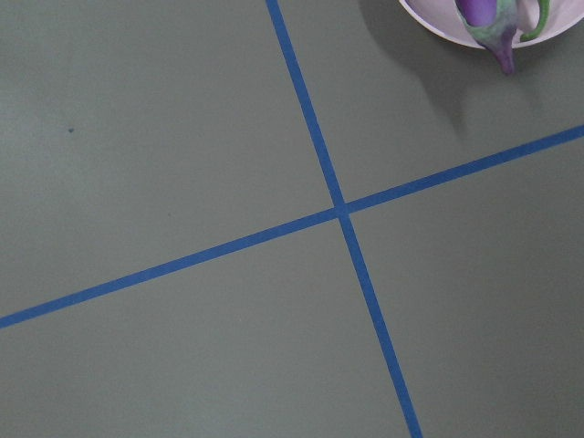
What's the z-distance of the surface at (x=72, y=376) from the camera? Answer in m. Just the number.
0.404
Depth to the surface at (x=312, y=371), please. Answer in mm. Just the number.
387
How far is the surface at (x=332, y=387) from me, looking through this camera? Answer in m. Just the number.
0.386
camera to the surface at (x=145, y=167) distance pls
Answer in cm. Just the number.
40.0
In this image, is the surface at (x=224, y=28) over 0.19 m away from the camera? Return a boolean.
true
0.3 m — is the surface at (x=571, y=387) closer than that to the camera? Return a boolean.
false
